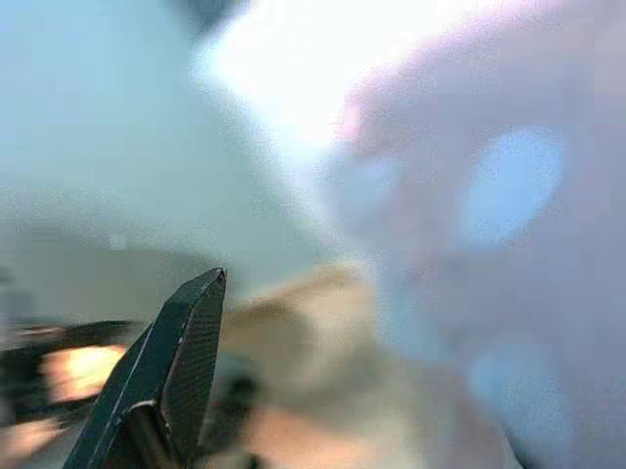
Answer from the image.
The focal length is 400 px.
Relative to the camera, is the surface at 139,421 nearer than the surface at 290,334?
yes
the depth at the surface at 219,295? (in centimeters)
approximately 10.2 cm
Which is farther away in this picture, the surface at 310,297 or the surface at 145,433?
the surface at 310,297
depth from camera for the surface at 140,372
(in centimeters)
approximately 7.4 cm
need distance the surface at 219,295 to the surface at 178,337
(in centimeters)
approximately 2.4 cm
